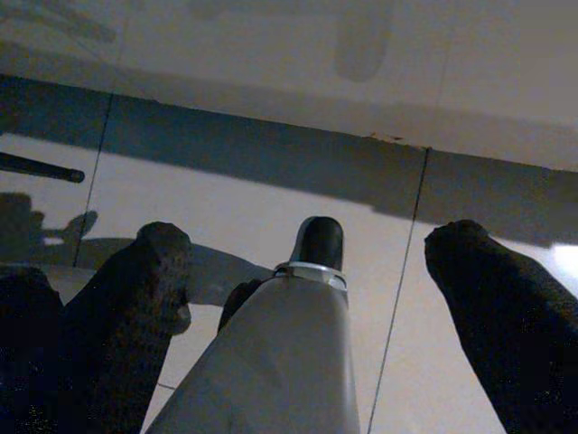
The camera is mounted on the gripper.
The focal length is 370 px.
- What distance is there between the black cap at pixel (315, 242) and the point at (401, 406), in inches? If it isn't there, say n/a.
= 11.4
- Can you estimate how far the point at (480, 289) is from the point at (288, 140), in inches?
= 21.8
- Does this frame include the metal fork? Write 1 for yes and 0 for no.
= 0
